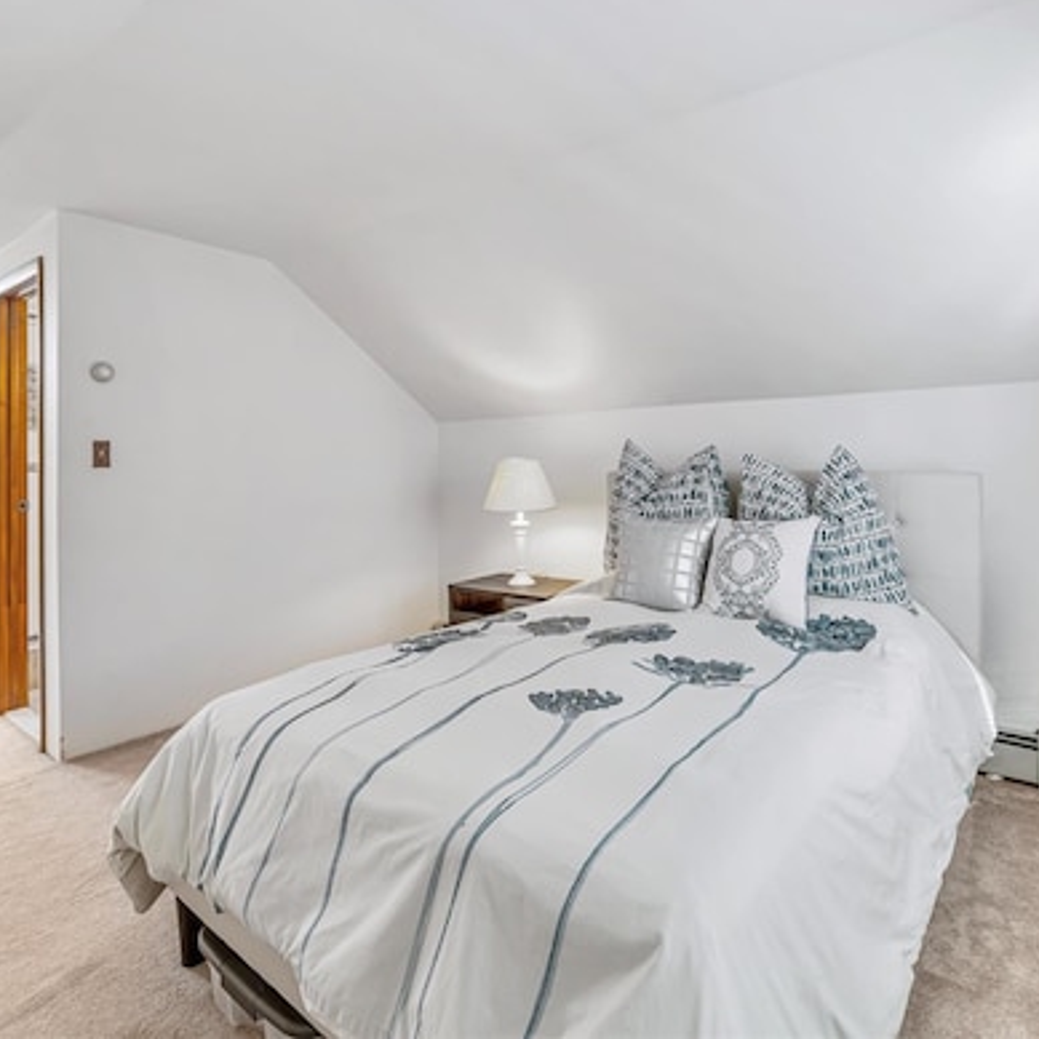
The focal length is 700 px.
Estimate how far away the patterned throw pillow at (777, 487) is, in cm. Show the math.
Endpoints: (736, 501), (810, 501)
True span ~ 28.2 cm
Span in the image = 810 - 736 = 74 px
Distance from the camera = focal length * true span / span in the image = 700 * 28.2 / 74 = 266.8 cm
